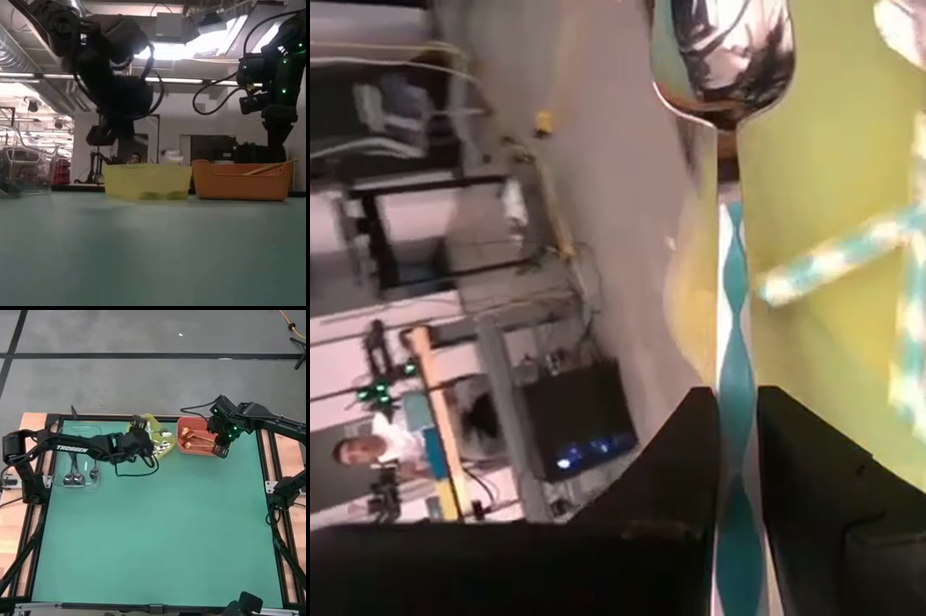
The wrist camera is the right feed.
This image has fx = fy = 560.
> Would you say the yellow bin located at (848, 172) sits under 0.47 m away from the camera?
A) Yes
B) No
A) Yes
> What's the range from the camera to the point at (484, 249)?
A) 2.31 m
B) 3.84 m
B) 3.84 m
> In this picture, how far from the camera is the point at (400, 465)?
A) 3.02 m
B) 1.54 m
A) 3.02 m
